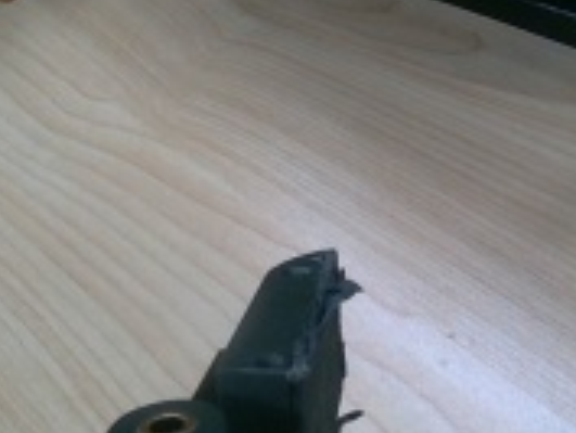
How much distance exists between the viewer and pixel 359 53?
260mm

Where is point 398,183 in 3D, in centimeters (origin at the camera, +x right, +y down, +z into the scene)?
(3.5, -1.0, 21.9)

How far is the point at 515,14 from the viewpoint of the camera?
0.781 ft

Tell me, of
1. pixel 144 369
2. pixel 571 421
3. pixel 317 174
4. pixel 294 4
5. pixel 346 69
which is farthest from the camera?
pixel 294 4

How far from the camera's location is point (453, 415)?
0.170 meters

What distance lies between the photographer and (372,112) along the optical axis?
0.240 meters

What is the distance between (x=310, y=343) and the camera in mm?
79

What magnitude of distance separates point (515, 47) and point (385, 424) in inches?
5.39

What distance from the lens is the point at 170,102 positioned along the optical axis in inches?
10.89

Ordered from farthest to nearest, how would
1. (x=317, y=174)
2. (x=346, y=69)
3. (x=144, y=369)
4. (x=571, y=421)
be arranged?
(x=346, y=69)
(x=317, y=174)
(x=144, y=369)
(x=571, y=421)

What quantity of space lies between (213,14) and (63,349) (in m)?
0.148

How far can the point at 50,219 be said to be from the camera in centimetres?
26.1

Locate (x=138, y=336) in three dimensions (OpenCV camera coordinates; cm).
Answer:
(-4.3, 3.6, 21.8)

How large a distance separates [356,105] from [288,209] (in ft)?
0.150

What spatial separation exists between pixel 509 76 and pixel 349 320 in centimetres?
9.9

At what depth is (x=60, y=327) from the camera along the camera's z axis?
23.1 centimetres

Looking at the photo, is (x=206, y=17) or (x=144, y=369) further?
(x=206, y=17)

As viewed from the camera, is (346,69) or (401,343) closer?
(401,343)

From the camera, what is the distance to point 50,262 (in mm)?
249

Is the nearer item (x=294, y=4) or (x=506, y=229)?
(x=506, y=229)

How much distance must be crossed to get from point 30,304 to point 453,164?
0.463ft

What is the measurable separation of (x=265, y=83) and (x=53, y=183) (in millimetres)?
83

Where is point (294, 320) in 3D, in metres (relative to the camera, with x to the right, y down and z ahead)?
(0.001, 0.012, 0.083)
